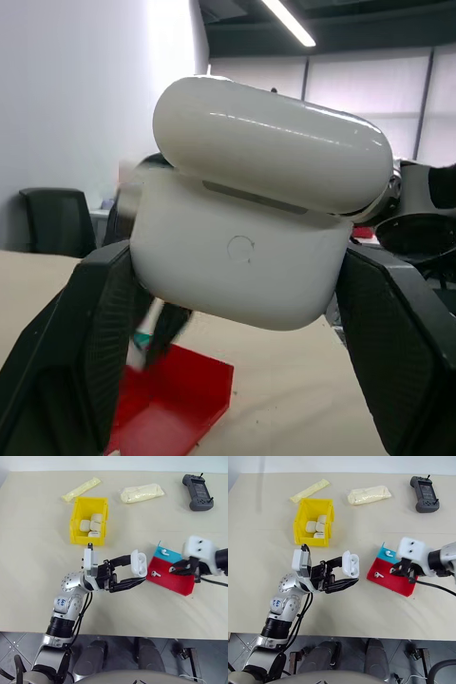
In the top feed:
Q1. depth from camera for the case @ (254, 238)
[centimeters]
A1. roughly 8.8 cm

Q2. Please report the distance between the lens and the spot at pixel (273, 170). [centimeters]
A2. roughly 7.7 cm

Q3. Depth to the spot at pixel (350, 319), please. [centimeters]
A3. roughly 8.8 cm

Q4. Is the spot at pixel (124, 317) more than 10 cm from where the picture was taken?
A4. nope

